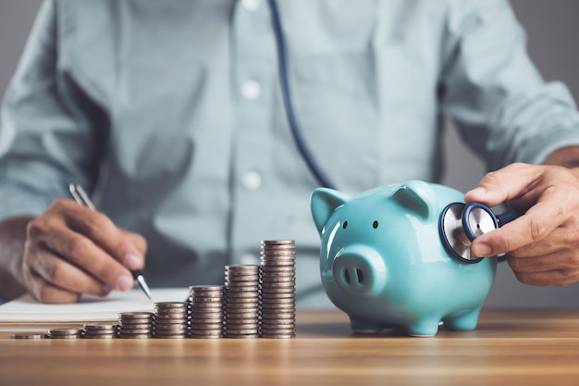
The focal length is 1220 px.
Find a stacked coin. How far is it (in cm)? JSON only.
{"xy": [277, 289], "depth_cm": 82.3}
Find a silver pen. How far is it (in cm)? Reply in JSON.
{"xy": [91, 205], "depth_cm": 113.3}
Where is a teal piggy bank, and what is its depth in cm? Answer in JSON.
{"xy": [398, 260], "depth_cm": 81.0}
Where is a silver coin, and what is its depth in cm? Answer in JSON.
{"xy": [278, 270], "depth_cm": 82.3}
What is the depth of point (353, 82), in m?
1.37
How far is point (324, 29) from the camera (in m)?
1.38
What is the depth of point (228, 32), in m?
1.36
